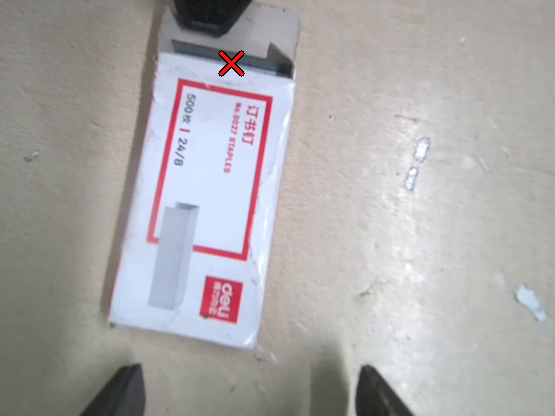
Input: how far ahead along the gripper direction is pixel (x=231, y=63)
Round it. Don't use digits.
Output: six centimetres
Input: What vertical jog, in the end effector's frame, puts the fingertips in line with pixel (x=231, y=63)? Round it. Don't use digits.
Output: up: seven centimetres
